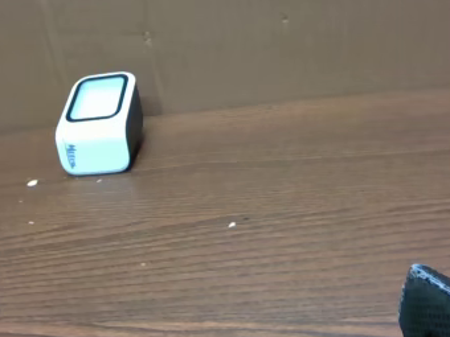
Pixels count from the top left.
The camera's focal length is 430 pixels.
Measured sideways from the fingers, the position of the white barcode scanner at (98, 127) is 111mm to the left.
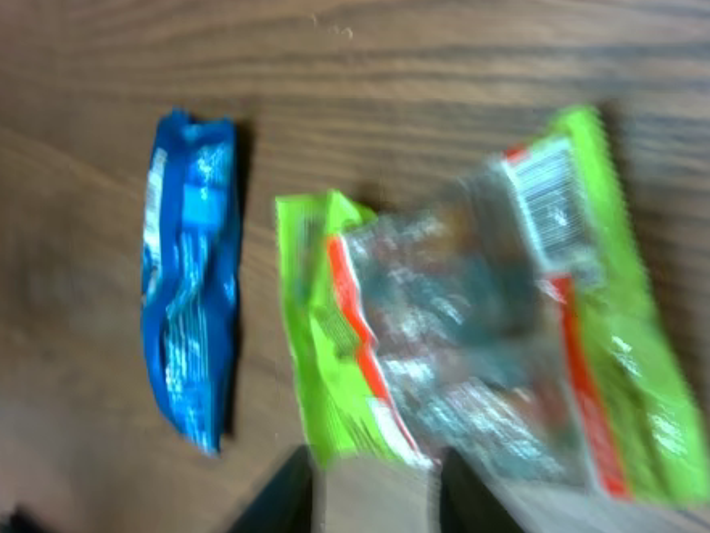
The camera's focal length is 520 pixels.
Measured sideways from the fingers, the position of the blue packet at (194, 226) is 88mm to the left.
